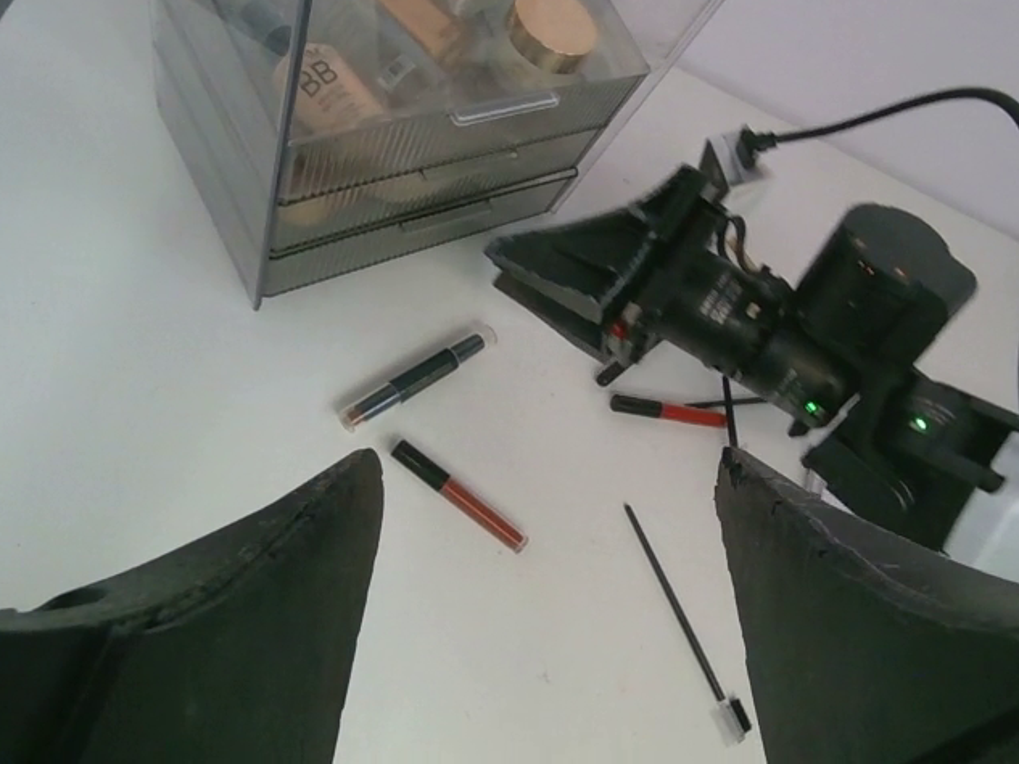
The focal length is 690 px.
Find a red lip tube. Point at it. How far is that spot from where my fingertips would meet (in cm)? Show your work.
Where the fingertips would meet: at (548, 463), depth ≈ 14.9 cm
Red lip tube: at (417, 462), depth ≈ 43.3 cm
Forward = object depth − fingertip depth = 43.3 − 14.9 = 28.4 cm
Right of the fingertips ≈ -8.5 cm
Down from the fingertips ≈ 3.3 cm
Total distance = √(forward² + right² + down²) = √(28.4² + (-8.5)² + 3.3²) = 29.8 cm
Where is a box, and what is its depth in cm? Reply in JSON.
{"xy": [393, 119], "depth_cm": 34.0}
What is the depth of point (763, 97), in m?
0.745
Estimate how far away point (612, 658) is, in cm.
45.4
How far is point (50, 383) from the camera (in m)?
0.371
